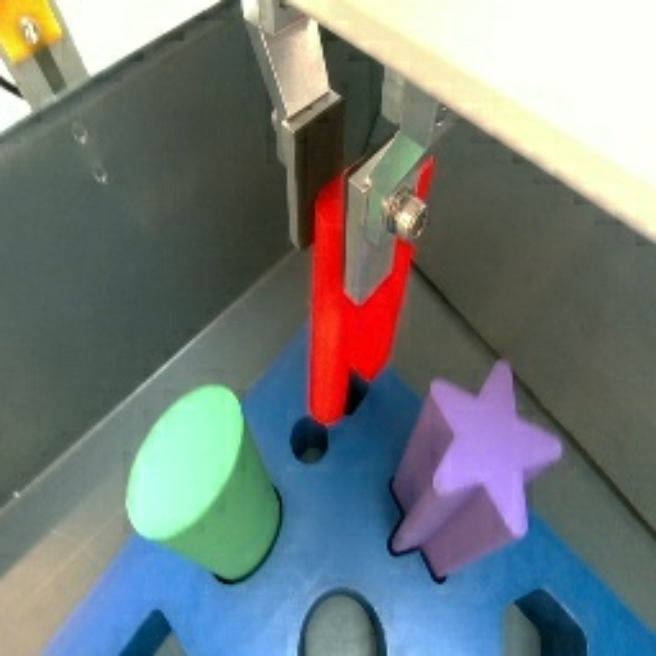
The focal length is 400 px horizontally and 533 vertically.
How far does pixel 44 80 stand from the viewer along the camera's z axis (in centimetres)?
24.6

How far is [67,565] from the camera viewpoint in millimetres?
256

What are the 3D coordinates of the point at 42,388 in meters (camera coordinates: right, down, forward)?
(-0.181, 0.029, 0.257)

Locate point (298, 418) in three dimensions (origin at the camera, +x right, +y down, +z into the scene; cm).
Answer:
(-1.3, 4.1, 23.8)

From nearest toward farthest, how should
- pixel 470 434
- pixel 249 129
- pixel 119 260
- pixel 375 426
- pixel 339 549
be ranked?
pixel 470 434 < pixel 339 549 < pixel 375 426 < pixel 119 260 < pixel 249 129

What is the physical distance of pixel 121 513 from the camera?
0.267 m

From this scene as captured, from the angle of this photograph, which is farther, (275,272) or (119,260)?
(275,272)

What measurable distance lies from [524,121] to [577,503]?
26.5cm

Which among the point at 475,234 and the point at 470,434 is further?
the point at 475,234

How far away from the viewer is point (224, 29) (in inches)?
9.50

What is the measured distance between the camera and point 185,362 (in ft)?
1.013

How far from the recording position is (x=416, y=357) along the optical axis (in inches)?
12.01

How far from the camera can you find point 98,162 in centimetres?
23.0

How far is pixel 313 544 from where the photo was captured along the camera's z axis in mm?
211

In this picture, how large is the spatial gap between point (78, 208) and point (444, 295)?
0.262 m

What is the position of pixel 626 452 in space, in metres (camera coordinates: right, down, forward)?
(0.196, 0.060, 0.253)

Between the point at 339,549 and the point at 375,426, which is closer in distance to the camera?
the point at 339,549

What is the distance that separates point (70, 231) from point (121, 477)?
12.8 centimetres

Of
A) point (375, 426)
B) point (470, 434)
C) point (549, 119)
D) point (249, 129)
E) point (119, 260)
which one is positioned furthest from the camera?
point (249, 129)

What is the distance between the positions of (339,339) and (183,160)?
0.502 feet

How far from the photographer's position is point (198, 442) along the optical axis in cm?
13.0

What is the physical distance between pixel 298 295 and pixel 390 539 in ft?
0.546

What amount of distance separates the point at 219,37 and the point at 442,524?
236 mm
